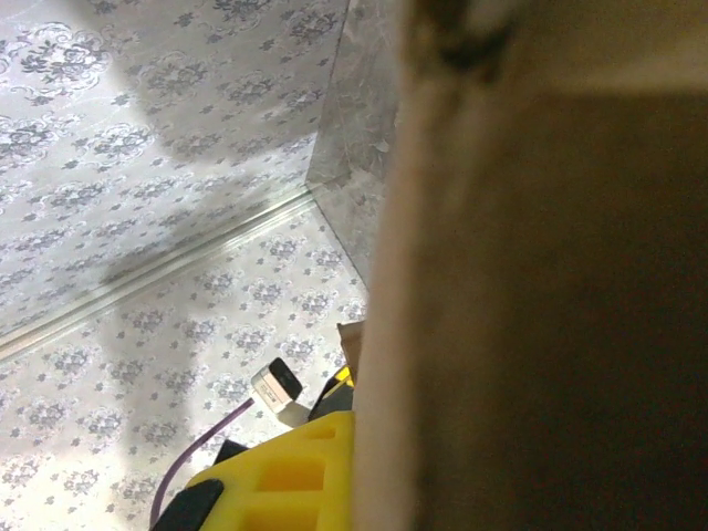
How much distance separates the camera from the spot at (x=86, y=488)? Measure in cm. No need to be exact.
I'd say 66 centimeters.

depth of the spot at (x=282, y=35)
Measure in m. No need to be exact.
Roughly 0.37 meters.

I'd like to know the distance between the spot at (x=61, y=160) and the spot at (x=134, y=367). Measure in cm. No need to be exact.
Close to 44 centimeters.

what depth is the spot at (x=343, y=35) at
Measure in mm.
The spot at (x=343, y=35) sits about 413 millimeters away.

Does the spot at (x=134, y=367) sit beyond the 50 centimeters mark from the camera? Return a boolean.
True

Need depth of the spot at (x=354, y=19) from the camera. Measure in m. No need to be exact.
That's 0.38 meters.

